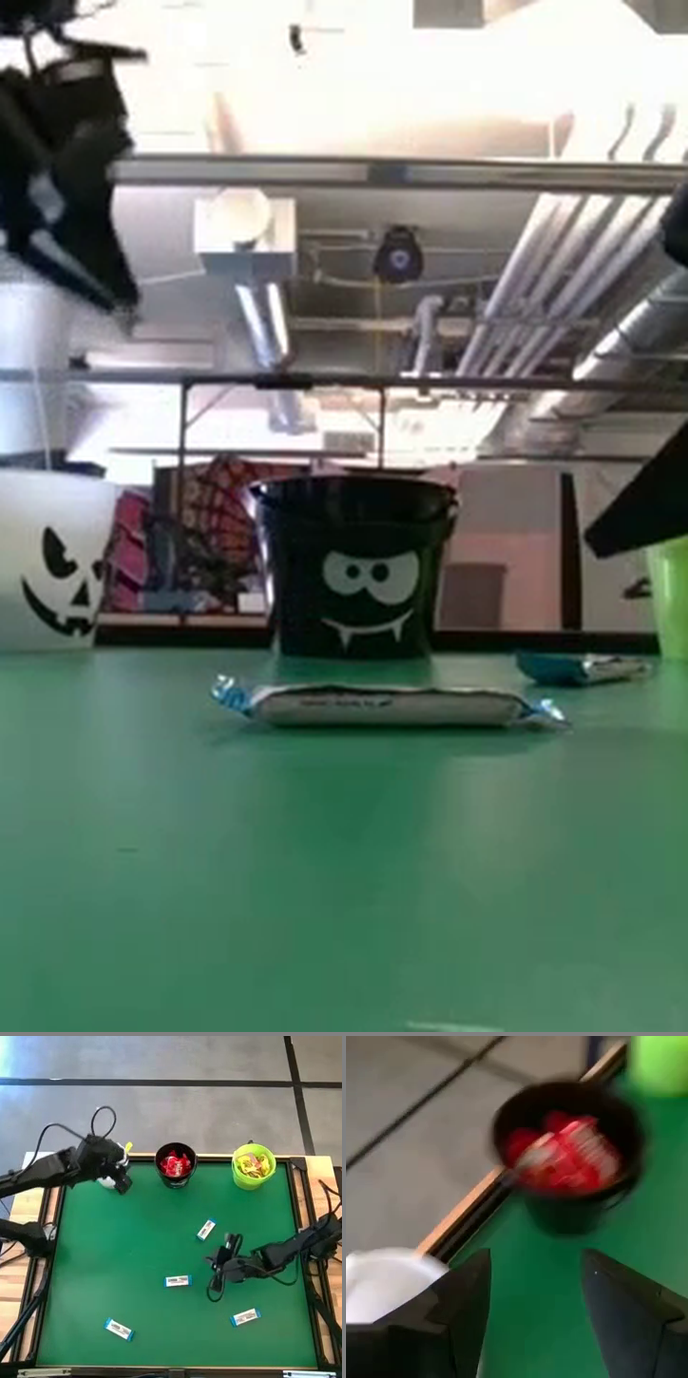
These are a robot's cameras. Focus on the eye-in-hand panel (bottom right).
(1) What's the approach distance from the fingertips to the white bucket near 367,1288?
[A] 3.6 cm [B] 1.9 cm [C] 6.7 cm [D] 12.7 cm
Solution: D
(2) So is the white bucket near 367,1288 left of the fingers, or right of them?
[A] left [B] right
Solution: A
